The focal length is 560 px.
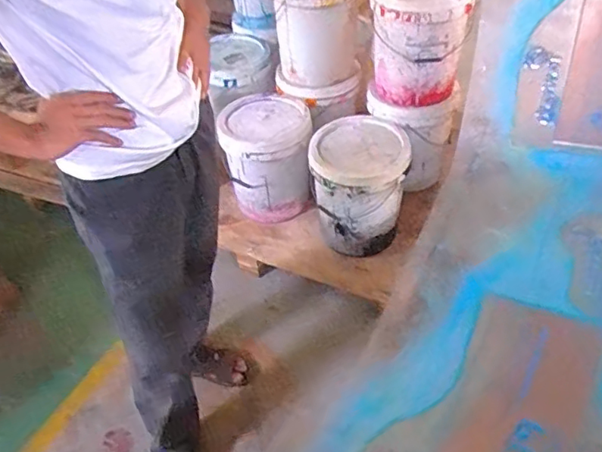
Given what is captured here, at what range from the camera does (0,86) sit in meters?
2.553

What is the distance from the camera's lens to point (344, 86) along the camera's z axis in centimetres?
192.9

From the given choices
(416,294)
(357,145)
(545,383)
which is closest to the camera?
(545,383)

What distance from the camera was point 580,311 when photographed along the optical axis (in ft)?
2.292

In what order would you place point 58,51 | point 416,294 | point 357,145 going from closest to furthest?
point 416,294, point 58,51, point 357,145

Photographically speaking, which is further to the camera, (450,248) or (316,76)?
(316,76)

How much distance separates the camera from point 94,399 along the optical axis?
1.642 meters

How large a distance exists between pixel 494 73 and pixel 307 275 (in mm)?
1123

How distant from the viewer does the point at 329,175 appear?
166.0 centimetres

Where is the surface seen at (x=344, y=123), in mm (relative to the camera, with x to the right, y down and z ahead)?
(132, -312, 1729)

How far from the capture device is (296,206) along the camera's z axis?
189.6cm

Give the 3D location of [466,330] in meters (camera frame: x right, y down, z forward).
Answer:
(0.210, 0.132, 0.719)

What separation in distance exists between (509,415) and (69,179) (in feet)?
2.659

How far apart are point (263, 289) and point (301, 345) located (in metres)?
0.243

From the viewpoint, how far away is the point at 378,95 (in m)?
1.820

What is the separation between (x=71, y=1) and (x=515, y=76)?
65.9 cm

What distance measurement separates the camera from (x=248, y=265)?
191.4cm

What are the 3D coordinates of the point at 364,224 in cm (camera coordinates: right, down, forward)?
(19.3, -0.3, 171.5)

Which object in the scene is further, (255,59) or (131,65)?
(255,59)

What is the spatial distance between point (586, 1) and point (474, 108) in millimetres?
203

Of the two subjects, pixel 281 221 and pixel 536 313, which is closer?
pixel 536 313

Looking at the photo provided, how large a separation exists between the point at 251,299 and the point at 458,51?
1015mm

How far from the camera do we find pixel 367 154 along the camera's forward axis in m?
1.639
